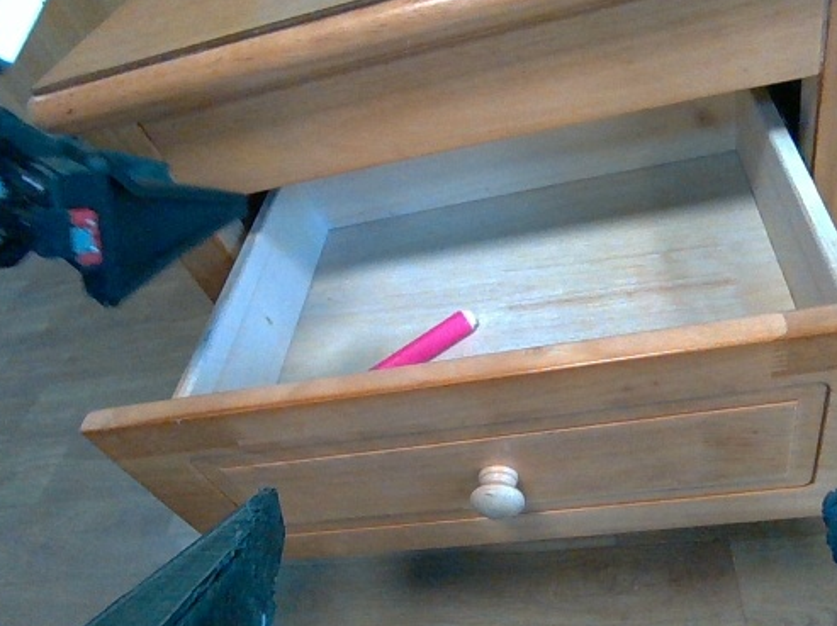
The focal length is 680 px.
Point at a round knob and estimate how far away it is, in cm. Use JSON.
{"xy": [496, 499], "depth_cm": 30.4}
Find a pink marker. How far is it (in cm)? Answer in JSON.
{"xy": [440, 338], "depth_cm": 43.0}
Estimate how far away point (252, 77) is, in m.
0.352
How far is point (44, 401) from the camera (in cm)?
105.0
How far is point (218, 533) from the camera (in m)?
0.085
